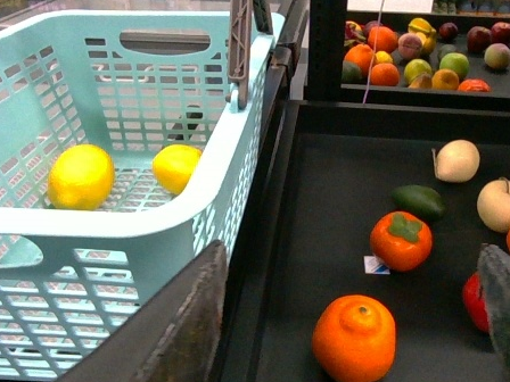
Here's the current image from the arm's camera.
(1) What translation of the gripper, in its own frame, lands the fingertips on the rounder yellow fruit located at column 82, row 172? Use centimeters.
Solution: left 24.4 centimeters / down 17.1 centimeters / forward 32.1 centimeters
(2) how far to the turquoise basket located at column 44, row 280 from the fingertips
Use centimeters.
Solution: 19.9 centimeters
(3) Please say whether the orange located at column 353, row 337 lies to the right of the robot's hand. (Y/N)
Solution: Y
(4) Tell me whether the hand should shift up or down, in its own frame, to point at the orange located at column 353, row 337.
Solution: down
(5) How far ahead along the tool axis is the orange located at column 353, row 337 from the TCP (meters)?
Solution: 0.230 meters
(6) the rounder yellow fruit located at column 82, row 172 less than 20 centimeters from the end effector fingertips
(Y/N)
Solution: N
